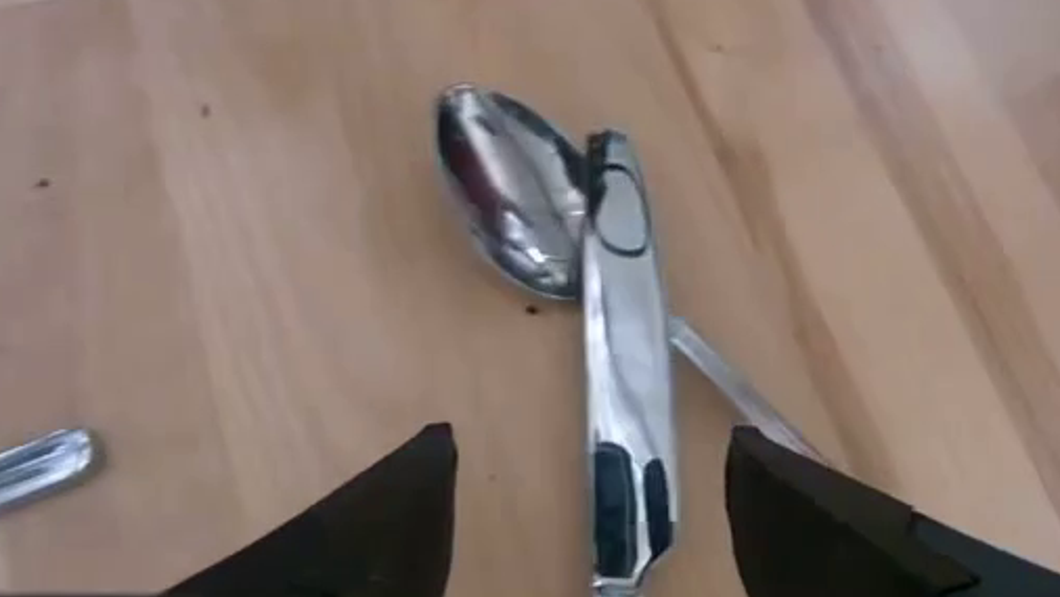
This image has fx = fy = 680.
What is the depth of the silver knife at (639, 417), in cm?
16.0
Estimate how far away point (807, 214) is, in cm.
18.8
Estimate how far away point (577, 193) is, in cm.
16.6
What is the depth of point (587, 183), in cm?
16.7
